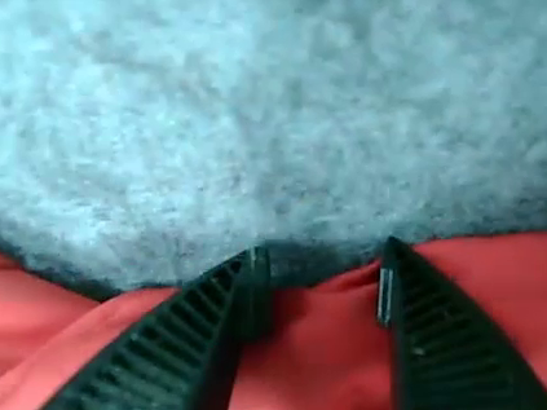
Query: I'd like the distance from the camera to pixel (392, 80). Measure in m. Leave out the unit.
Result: 0.101
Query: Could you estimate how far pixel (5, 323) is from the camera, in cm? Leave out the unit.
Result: 12.9
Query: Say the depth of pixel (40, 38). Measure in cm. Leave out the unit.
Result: 10.1
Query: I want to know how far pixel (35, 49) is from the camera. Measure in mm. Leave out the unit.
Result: 102
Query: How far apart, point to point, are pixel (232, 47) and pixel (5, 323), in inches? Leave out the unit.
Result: 3.1
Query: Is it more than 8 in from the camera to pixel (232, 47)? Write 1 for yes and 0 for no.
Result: 0
